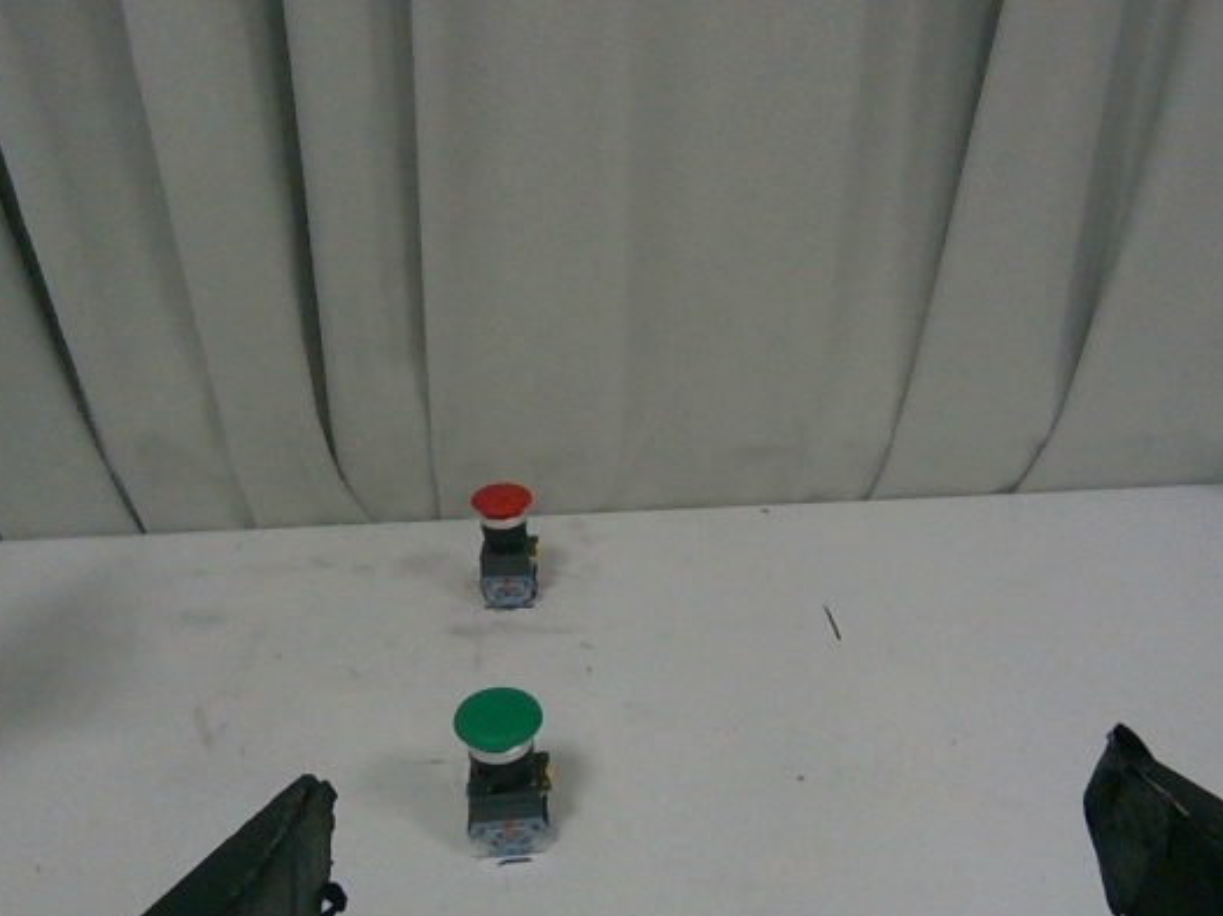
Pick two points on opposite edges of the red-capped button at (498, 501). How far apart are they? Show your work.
Real size ≈ 3.8 cm
Edge pixels: (471, 501), (532, 501)
Size in pixels = 532 - 471 = 61 px
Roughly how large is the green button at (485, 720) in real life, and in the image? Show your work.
Real size ≈ 3.7 cm
Edge pixels: (455, 720), (541, 720)
Size in pixels = 541 - 455 = 86 px
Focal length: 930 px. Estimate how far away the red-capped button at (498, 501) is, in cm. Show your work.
Distance from the camera = focal length × real size / size in pixels = 930 × 3.8 / 61 = 57.9 cm
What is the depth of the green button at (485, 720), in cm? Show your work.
Distance from the camera = focal length × real size / size in pixels = 930 × 3.7 / 86 = 40.0 cm
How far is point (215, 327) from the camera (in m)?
0.597
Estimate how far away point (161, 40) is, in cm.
49.4
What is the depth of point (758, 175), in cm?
56.2
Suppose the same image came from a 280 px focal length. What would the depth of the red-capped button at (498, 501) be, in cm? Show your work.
Distance from the camera = focal length × real size / size in pixels = 280 × 3.8 / 61 = 17.4 cm
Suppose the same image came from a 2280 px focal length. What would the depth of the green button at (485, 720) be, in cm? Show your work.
Distance from the camera = focal length × real size / size in pixels = 2280 × 3.7 / 86 = 98.1 cm
